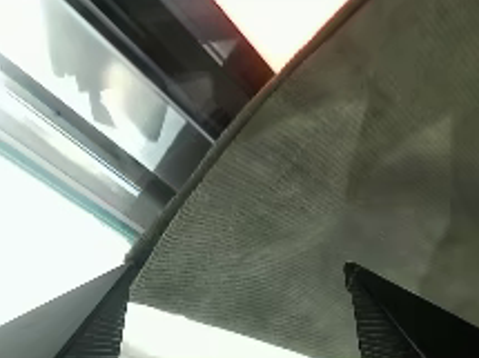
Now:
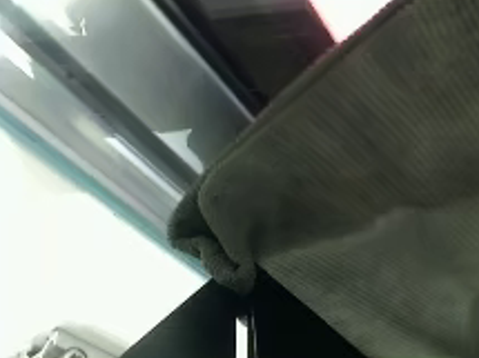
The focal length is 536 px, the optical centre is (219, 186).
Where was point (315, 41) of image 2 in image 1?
[254, 70]
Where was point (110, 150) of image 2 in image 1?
[95, 168]
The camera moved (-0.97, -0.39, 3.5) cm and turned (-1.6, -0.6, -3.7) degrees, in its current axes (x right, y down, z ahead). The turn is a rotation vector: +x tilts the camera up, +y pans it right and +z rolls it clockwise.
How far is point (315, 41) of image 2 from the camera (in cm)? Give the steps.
In image 1: (254, 70)
Lens distortion: small
With the camera's turn undone = (254, 70) rotated by (1.6, 0.6, 3.7) degrees = (268, 57)
Parallax in x = 268 - 315 = -47 px
Pixels from centre = 268 - 219 = 49 px
Depth = (focal length * move right - pixels from centre * move ahead) / parallax = (536 * (-0.97) - 49 * 3.5) / (-47) = (-519.92 - 171.5) / (-47) = -691.42 / (-47) = 14.7 cm
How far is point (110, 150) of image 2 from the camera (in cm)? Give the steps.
In image 1: (95, 168)
Lens distortion: small
With the camera's turn undone = (95, 168) rotated by (1.6, 0.6, 3.7) degrees = (103, 145)
Parallax in x = 103 - 110 = -7 px, too small to triangulate
Estimated depth ~ 16.0 cm
